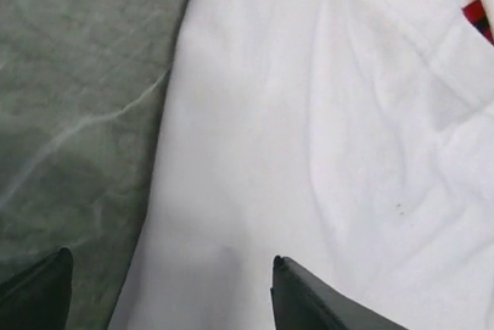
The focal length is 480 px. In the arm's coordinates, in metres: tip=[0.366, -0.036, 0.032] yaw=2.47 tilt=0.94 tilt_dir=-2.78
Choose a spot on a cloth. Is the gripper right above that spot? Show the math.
Cloth: pixel (348, 132)
Where the gripper would land: (135, 251)
Gap right in the image ≈ 0.105 m
Gap up in the image ≈ 0.044 m
Image right, in the arm's axes = (cos(yaw), sin(yaw)) = (cos(2.47), sin(2.47)) = (-0.783, 0.622)
Image up, in the arm's axes = (-sin(yaw), cos(yaw)) = (-0.622, -0.783)
Move = gap right × image right + gap up × image up = 0.105 × (-0.783, 0.622) + 0.044 × (-0.622, -0.783) = (-0.110, 0.031) m
Goal = tip + move = (0.366, -0.036) + (-0.110, 0.031) = (0.256, -0.005) m
Length of the move = √((-0.110)² + 0.031²) = 0.114 m
Lined up (within 0.02 m)? 0.114 ≥ 0.02, so no
